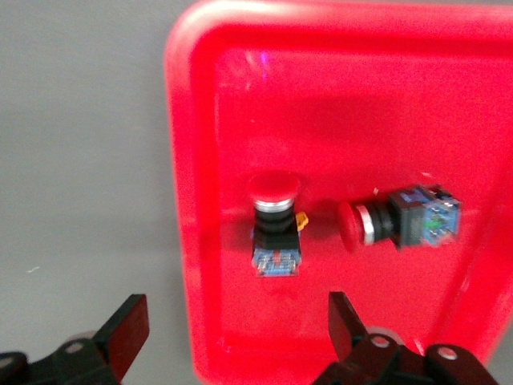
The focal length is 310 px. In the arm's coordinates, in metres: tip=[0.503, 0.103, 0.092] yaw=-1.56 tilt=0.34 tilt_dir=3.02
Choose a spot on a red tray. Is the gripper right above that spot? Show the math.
Red tray: at (358, 98)
Where the gripper would land: (250, 232)
Error right in the picture ≈ 0.076 m
Error up in the picture ≈ 0.097 m
Picture right, in the arm's axes = (cos(yaw), sin(yaw)) = (cos(-1.56), sin(-1.56)) = (0.011, -1.000)
Picture up, in the arm's axes = (-sin(yaw), cos(yaw)) = (1.000, 0.011)
Move = error right × picture right + error up × picture up = 0.076 × (0.011, -1.000) + 0.097 × (1.000, 0.011) = (0.098, -0.075) m
Goal = tip + move = (0.503, 0.103) + (0.098, -0.075) = (0.601, 0.028) m
Length of the move = √(0.098² + (-0.075)²) = 0.123 m
Lined up (within 0.02 m)? 0.123 ≥ 0.02, so no
